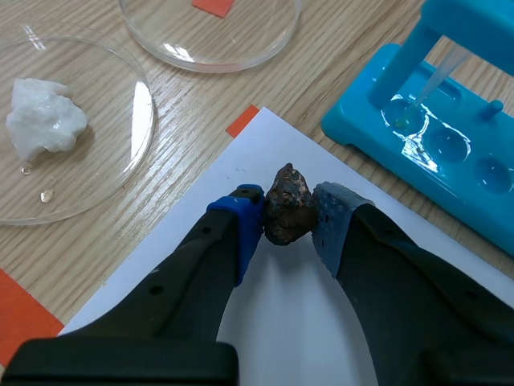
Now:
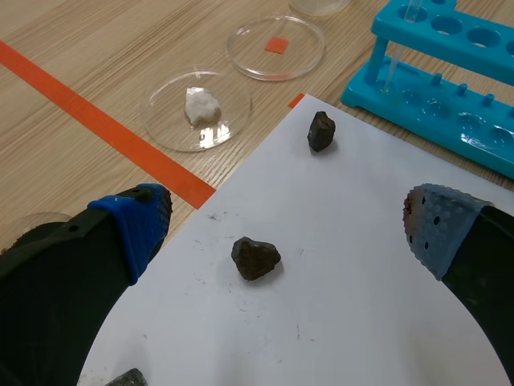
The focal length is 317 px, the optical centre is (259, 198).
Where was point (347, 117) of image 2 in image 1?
[332, 163]
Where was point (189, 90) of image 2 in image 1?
[19, 85]
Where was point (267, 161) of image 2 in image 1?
hidden
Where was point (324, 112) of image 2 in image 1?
[295, 168]
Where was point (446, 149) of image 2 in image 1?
[490, 241]
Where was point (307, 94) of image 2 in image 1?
[263, 108]
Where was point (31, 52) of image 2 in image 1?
out of view
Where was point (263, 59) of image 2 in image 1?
[187, 25]
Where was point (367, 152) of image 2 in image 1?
hidden
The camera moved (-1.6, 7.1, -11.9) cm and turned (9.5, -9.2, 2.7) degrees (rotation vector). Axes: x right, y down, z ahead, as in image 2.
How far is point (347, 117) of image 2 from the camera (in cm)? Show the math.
In image 1: (332, 163)
Lens distortion: small
Without the rotation = (332, 163) rotated by (-9.5, 9.2, -2.7) degrees = (387, 211)
Parallax in y = 211 - 117 = 94 px
Pixels from centre = 211 - 198 = 13 px
Depth = (focal length × move down - pixels from centre × move ahead) / parallax = (317 × 7.1 - 13 × (-11.9)) / 94 = (2250.7 - (-154.7)) / 94 = 2405.4 / 94 = 25.6 cm
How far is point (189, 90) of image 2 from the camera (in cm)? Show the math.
In image 1: (19, 85)
Lens distortion: small
Without the rotation = (19, 85) rotated by (-9.5, 9.2, -2.7) degrees = (95, 158)
Parallax in x = 95 - 189 = -94 px
Pixels from centre = 95 - 259 = -164 px
Depth = (focal length × move right - pixels from centre × move ahead) / parallax = (317 × (-1.6) - (-164) × (-11.9)) / (-94) = (-507.2 - 1951.6) / (-94) = -2458.8 / (-94) = 26.2 cm
